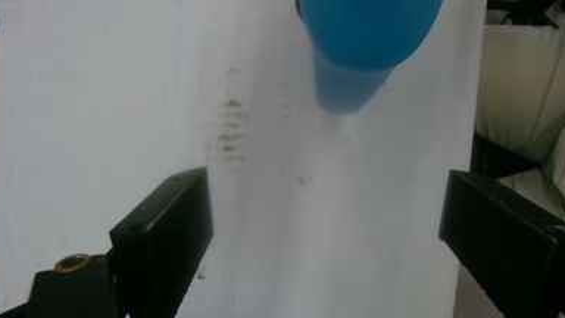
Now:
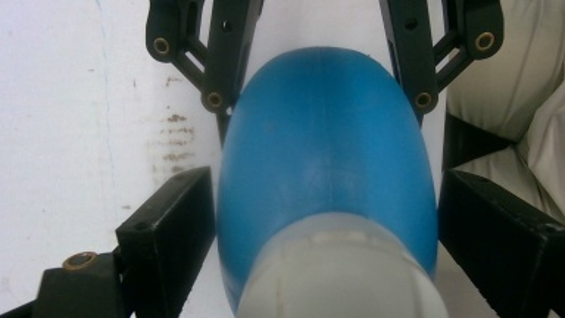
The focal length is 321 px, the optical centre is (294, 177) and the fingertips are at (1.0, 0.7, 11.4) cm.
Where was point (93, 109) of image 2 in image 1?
[162, 92]
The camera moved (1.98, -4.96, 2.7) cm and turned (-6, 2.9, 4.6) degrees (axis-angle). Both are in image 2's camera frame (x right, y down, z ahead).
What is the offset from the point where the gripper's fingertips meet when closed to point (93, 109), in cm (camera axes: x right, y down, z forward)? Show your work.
In image 1: (162, 92)
Lens distortion: small
Corrected for the turn = (162, 92) rotated by (6, -2.9, -4.6) degrees = (130, 65)
Parallax in y = 65 - 109 = -44 px
Pixels from centre = 65 - 177 = -112 px
Depth = (focal length * move down - pixels from centre * move ahead) / parallax = (321 * (-4.96) - (-112) * 2.7) / (-44) = (-1592.16 - (-302.4)) / (-44) = -1289.76 / (-44) = 29.3 cm
Right of the camera: about -18.6 cm
Down from the camera: about -6.2 cm
Offset = (right, down, depth) - fingertips = (-18.6, -6.2, 29.3) - (1.0, 0.7, 11.4) = (-19.6, -6.9, 17.9) cm
Between the fingers? no
